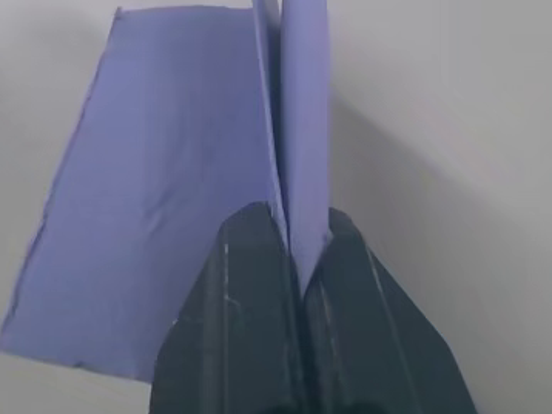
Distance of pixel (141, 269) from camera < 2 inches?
No.
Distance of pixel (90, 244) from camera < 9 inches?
Yes.
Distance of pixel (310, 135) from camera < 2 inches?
No.
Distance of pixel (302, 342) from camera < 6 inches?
Yes.
